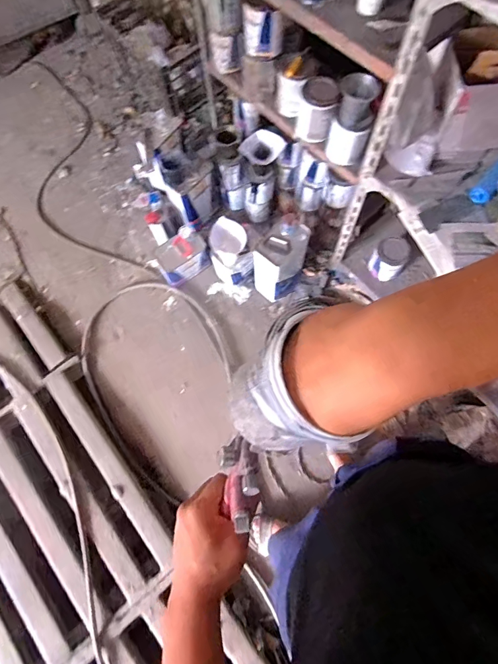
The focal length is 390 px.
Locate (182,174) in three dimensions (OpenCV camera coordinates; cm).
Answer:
(-23.3, -55.9, 135.0)

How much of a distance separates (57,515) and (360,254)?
4.409ft

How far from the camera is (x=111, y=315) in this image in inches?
59.74

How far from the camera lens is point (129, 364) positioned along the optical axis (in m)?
1.450

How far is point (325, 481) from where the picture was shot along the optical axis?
1290mm

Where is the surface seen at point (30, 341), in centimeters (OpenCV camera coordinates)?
(-80.7, 2.9, 147.1)

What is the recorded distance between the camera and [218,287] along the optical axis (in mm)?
1515

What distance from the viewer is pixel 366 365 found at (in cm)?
20.7

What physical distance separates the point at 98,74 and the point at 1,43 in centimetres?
58.6

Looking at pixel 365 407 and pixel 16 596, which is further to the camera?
pixel 16 596

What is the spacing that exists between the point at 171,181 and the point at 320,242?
604mm

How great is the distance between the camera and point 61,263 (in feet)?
5.239

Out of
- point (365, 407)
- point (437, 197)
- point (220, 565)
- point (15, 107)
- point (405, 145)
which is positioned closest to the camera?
point (365, 407)

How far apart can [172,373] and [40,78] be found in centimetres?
163.0

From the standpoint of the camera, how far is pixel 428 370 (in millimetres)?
196

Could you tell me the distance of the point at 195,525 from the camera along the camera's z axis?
40.6 centimetres

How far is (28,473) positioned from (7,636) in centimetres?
43.8

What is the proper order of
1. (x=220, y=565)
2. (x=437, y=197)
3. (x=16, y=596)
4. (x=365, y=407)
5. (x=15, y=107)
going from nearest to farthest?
1. (x=365, y=407)
2. (x=220, y=565)
3. (x=437, y=197)
4. (x=16, y=596)
5. (x=15, y=107)

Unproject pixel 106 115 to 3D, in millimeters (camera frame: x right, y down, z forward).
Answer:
(-679, -1033, 1805)

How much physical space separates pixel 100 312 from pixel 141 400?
0.383 metres

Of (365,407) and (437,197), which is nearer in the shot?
(365,407)

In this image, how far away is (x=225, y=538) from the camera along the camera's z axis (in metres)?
0.400

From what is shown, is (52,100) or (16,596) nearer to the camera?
(16,596)
